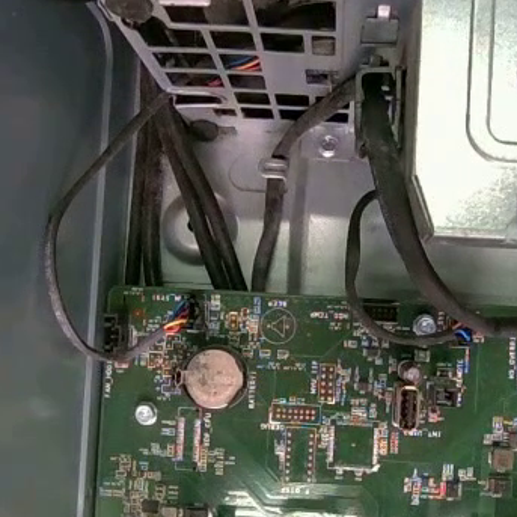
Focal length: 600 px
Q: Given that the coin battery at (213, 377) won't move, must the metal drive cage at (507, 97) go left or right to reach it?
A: Left
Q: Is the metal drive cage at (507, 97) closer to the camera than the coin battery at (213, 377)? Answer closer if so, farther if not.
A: Closer
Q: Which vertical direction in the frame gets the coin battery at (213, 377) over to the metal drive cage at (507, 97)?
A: Up
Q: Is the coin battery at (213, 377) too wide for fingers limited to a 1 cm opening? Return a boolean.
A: True
